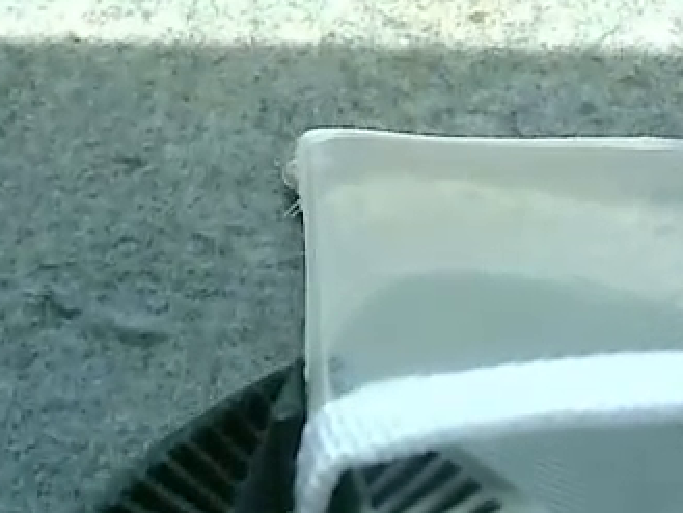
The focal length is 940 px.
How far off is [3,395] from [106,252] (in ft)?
0.177

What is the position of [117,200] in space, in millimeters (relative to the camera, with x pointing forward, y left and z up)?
(309, 74, 19)

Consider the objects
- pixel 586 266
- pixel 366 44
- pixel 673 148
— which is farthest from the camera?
pixel 366 44

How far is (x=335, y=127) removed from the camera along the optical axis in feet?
1.035

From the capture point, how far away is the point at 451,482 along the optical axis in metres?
0.102

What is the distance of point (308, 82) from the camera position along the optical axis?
32.2 cm

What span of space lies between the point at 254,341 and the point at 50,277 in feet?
0.228

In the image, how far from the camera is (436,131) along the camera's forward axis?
12.35 inches

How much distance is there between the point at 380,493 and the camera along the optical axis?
10.2 centimetres

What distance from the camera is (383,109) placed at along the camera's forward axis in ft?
1.041

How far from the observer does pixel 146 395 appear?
0.285 metres

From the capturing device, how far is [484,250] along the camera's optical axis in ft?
0.901

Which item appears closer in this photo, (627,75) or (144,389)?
(144,389)

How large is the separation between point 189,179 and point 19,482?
108 millimetres

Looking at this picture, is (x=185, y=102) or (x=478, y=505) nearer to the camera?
(x=478, y=505)

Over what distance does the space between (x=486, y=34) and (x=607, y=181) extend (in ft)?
0.246

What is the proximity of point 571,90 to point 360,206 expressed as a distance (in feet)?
0.288

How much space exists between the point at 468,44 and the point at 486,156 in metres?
0.053

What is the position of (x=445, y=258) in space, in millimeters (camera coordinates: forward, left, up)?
(273, -30, -1)

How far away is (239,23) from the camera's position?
0.332m

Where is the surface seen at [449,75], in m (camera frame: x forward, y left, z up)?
(0.321, -0.037, 0.062)

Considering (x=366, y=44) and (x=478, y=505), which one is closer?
(x=478, y=505)

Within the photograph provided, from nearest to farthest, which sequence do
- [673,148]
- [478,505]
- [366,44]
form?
1. [478,505]
2. [673,148]
3. [366,44]
